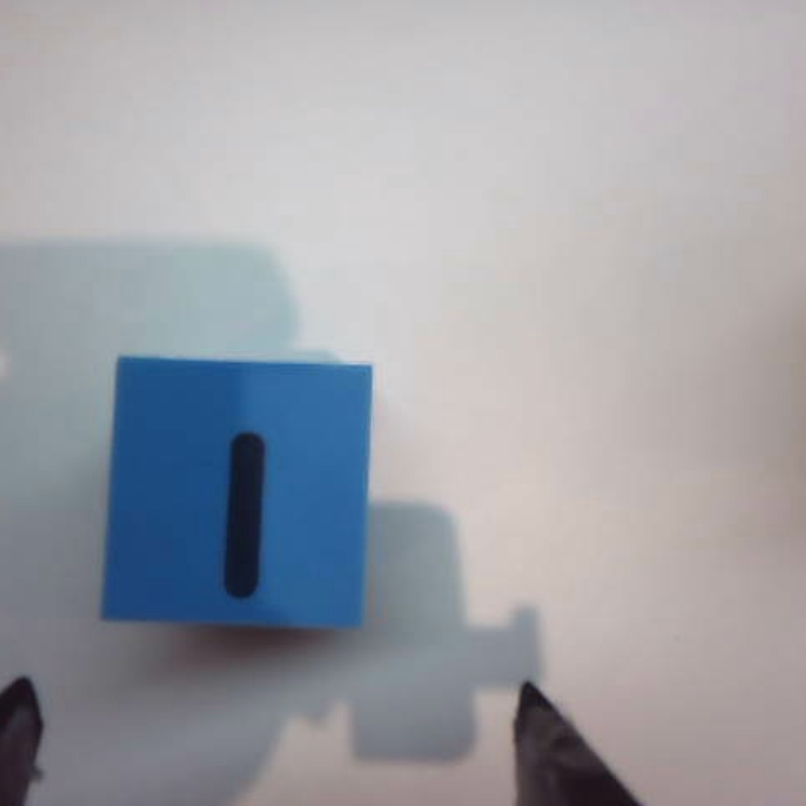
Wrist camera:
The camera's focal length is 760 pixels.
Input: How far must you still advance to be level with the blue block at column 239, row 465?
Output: 56mm.
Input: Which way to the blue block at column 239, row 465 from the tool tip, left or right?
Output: Left.
